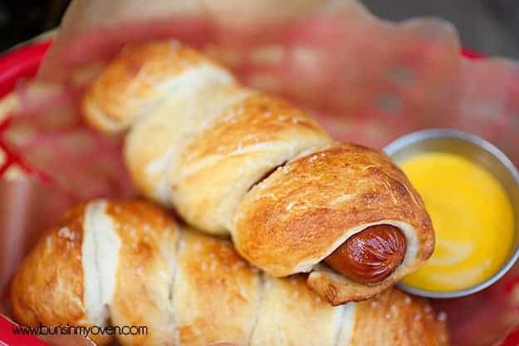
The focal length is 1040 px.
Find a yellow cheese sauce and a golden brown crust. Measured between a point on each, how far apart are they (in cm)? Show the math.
Yellow cheese sauce: pixel (461, 220), depth ≈ 36.9 cm
Golden brown crust: pixel (248, 159), depth ≈ 34.0 cm
Gap across the image ≈ 7.8 cm
Depth gap = 36.9 − 34.0 = 2.9 cm
Total distance = √(gap across the image² + depth gap²) = √(7.8² + 2.9²) = 8.3 cm
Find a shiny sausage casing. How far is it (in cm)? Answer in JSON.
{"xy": [369, 254], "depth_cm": 31.9}
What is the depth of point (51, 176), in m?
0.397
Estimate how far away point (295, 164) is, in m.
0.333
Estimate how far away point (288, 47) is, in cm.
41.3
